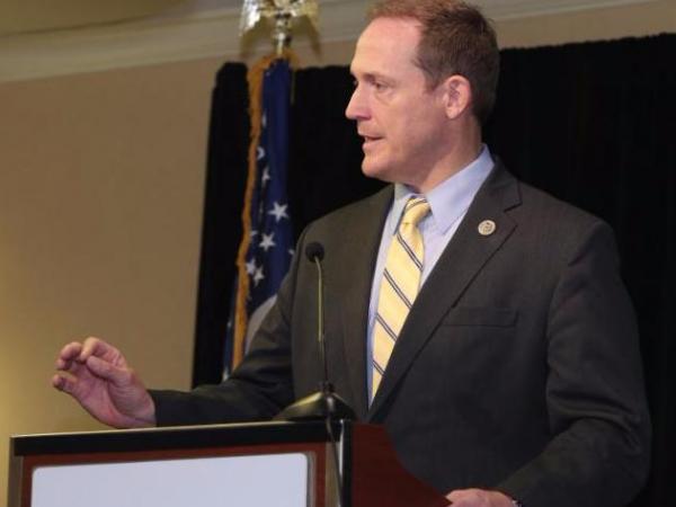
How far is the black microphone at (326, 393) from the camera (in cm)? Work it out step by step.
Edge pixels: (316, 243), (315, 420)
True size across the view ≈ 18.4 cm
Apparent size = √((316 - 315)² + (420 - 243)²) = 177 px
Focal length ≈ 3710 px
Distance from the camera = focal length × true size / apparent size = 3710 × 18.4 / 177 = 385.7 cm
